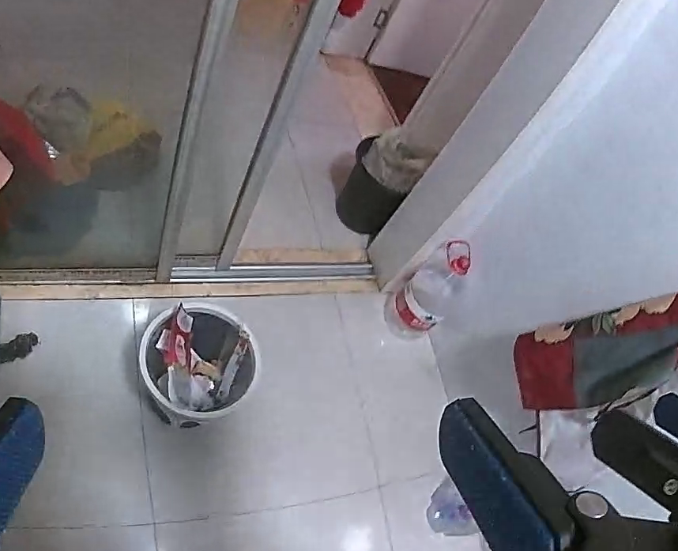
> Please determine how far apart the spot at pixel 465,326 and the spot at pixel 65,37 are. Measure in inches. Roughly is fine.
50 in
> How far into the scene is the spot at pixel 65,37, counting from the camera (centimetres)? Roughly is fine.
59 cm
